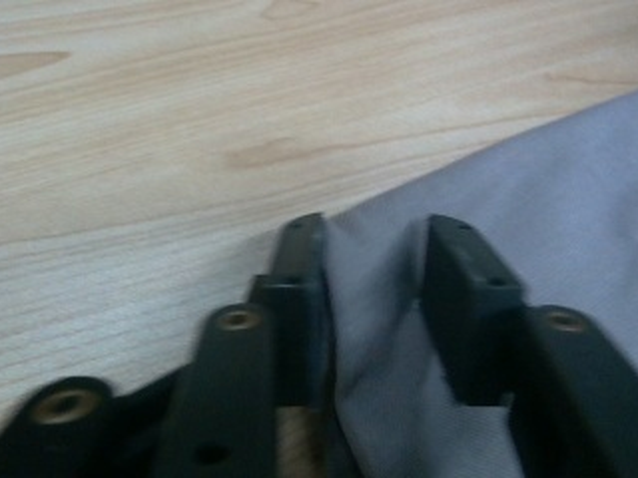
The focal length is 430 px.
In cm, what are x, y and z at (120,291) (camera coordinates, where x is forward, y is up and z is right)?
(10.4, -1.3, -4.7)

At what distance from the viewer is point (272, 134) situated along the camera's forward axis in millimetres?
127

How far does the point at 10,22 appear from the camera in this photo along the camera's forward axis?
135 mm

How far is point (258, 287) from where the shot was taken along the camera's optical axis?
76mm

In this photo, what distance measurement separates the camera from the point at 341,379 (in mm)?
86

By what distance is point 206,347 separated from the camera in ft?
0.210

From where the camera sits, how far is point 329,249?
9.8 centimetres

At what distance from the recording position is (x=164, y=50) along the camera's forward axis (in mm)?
137

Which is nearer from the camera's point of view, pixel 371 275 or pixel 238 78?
pixel 371 275

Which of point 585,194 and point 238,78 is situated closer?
point 585,194

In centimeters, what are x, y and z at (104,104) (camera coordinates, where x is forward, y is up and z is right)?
(12.6, 3.9, -6.2)

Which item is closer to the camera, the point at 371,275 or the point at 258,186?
the point at 371,275

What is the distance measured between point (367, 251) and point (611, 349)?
50mm

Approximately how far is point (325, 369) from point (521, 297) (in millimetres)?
40

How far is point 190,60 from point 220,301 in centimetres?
7.9

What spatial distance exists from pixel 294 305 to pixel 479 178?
0.068 metres

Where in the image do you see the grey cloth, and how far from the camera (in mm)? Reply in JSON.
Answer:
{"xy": [609, 200], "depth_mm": 114}

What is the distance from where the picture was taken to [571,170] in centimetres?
12.0
